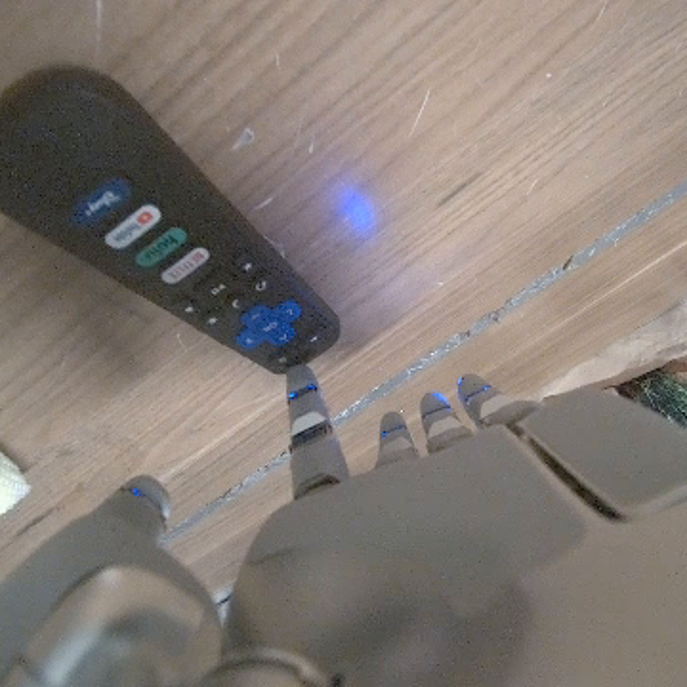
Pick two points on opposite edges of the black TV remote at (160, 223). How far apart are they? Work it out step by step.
Actual span: about 4.1 cm
Edge pixels: (124, 285), (196, 165)
Apparent span = sqrt((196 - 124)^2 + (285 - 165)^2) = 140 px
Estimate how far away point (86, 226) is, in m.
0.114
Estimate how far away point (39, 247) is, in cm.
12.8
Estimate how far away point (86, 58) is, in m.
0.100
